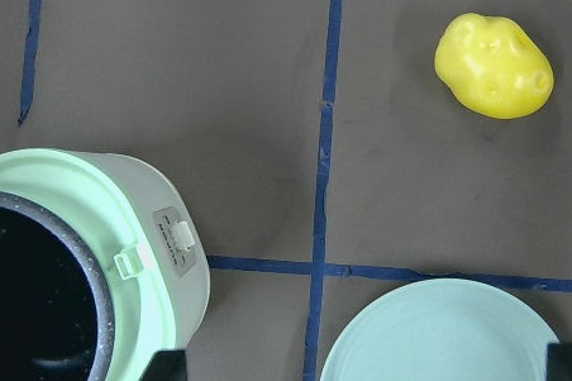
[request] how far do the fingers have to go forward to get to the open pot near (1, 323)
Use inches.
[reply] 9.7 inches
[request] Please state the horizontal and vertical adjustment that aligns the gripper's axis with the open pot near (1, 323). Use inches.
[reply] 9.4 inches left and 3.6 inches down
